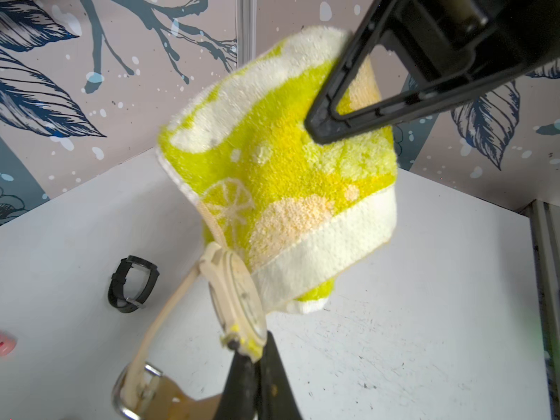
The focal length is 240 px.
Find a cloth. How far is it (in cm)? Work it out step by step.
Position in the image: (292, 200)
Edge pixels: (237, 71), (357, 260)
Size in the image = sqrt((357 - 237)^2 + (260 - 71)^2) = 224 px
Real size ≈ 11.1 cm
Depth = focal length * real size / size in the image = 240 * 11.1 / 224 = 11.9 cm
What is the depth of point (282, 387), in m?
0.067
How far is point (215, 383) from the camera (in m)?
0.252
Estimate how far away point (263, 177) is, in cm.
12.0
